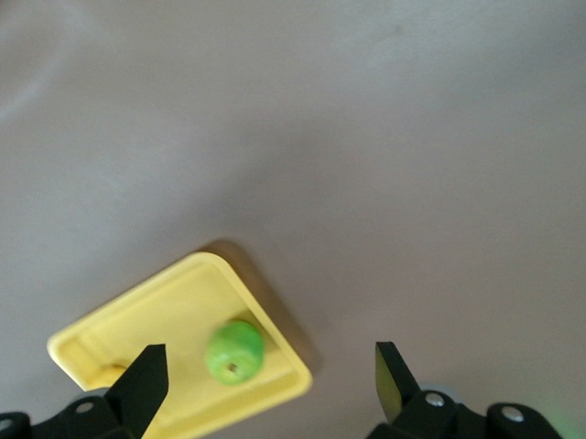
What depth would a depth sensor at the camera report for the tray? Estimated at 52.0 centimetres.
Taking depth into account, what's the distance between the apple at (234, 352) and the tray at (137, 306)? Around 17.2 centimetres, point to point.
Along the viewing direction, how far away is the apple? 45.8 centimetres or so.
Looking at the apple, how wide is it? That'd be about 8.1 centimetres.
